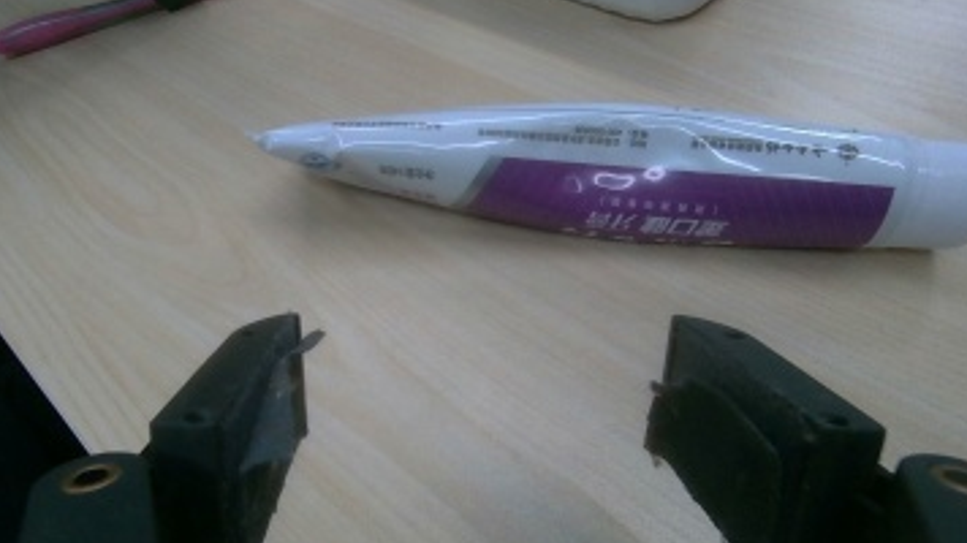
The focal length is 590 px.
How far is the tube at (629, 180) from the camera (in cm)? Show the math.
True size ≈ 3.7 cm
Edges: (626, 241), (633, 108)
Apparent size = √((633 − 626)² + (241 − 108)²) = 133 px
Distance = focal length × true size / apparent size = 590 × 3.7 / 133 = 16.4 cm
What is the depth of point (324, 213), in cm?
20.1
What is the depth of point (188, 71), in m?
0.26
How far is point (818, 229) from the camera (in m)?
0.15
